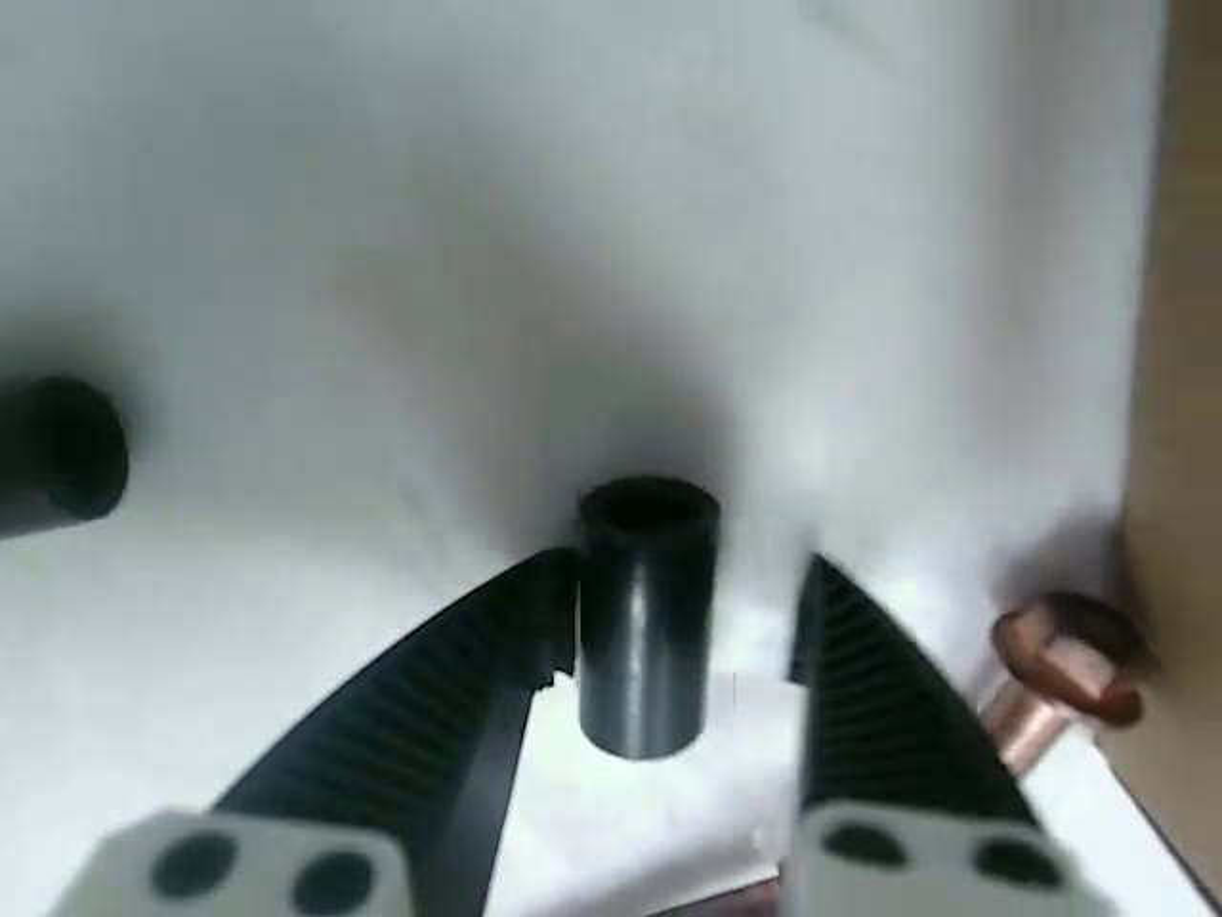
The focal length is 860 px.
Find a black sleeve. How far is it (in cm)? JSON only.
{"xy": [650, 618], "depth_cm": 11.8}
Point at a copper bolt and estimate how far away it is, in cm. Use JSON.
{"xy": [1058, 681], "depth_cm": 12.8}
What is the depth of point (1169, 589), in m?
0.122
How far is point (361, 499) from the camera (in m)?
0.121
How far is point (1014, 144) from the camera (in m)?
0.101
